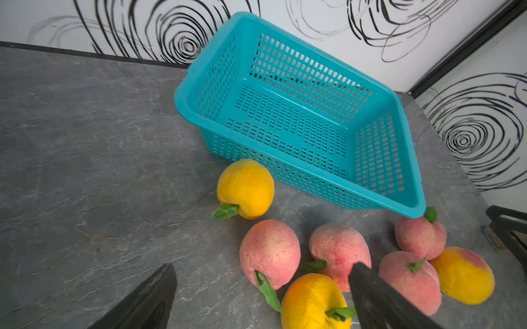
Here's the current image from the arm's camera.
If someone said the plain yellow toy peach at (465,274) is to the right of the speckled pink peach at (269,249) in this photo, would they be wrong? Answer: no
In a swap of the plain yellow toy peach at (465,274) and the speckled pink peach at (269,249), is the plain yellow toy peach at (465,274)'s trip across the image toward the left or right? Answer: left
